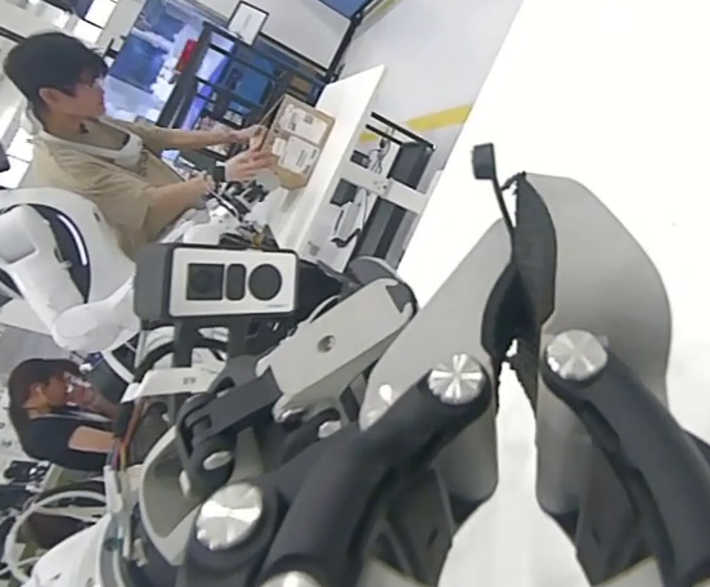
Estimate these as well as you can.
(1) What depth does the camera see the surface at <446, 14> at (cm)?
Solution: 320.0 centimeters.
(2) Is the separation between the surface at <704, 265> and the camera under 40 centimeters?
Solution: Yes.
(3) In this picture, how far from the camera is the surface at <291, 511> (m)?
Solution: I'd say 0.079 meters.
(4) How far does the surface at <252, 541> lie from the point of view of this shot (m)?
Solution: Its depth is about 0.079 meters.
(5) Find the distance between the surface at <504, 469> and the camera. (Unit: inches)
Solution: Estimated at 14.3 inches.
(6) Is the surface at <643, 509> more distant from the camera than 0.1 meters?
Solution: No.
